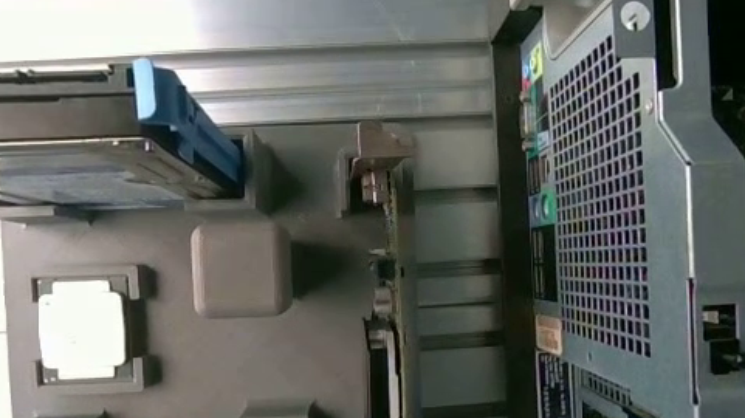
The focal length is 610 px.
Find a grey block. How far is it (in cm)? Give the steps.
Location: (242, 267)
Endpoints: (239, 215), (244, 315)
Span in pixels = sqrt((244 - 239)^2 + (315 - 215)^2) = 100 px
True span ≈ 3.1 cm
Distance = focal length * true span / span in pixels = 610 * 3.1 / 100 = 18.9 cm
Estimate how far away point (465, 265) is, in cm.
33.4
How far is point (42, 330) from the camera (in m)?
0.302
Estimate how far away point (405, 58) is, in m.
0.328
